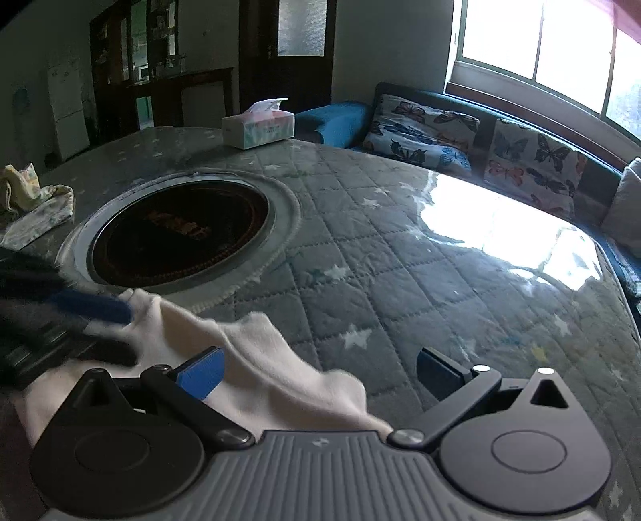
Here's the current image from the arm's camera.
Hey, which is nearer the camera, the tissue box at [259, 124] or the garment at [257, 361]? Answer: The closer one is the garment.
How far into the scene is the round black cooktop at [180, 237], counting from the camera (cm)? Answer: Looks like 30.6 cm.
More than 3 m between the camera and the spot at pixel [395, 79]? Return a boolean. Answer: False
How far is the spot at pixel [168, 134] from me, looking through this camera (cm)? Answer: Depth: 63.3 cm.
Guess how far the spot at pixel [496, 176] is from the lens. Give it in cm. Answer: The spot at pixel [496, 176] sits about 136.4 cm away.
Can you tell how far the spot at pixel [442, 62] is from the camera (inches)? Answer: Maybe 54.6 in.
